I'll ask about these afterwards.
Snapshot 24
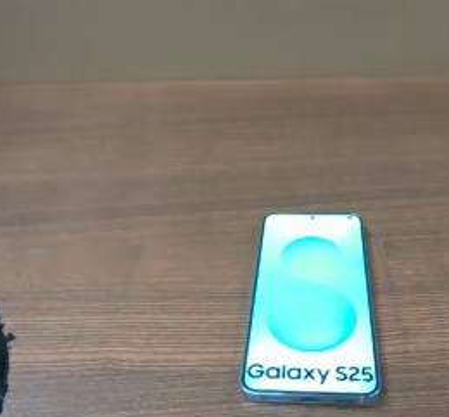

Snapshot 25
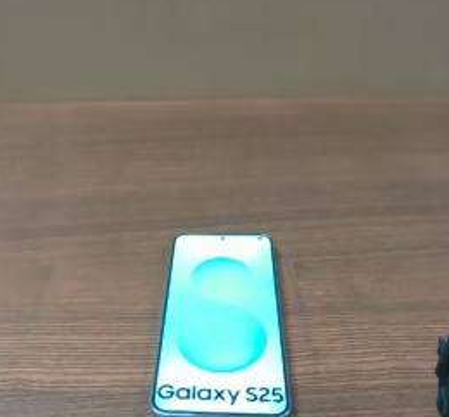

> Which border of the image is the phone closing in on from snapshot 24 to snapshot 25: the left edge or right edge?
left edge
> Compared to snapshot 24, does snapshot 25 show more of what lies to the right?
yes
